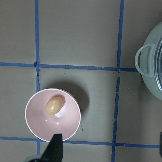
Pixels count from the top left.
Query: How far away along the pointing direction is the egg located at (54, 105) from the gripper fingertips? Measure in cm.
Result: Approx. 28.4 cm.
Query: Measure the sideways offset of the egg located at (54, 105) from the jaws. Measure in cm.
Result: Maybe 13.7 cm to the left.
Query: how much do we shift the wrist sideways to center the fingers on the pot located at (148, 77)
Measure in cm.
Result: 10.9 cm to the right, more or less.
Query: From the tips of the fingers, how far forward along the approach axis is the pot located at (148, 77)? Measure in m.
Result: 0.234 m or so.
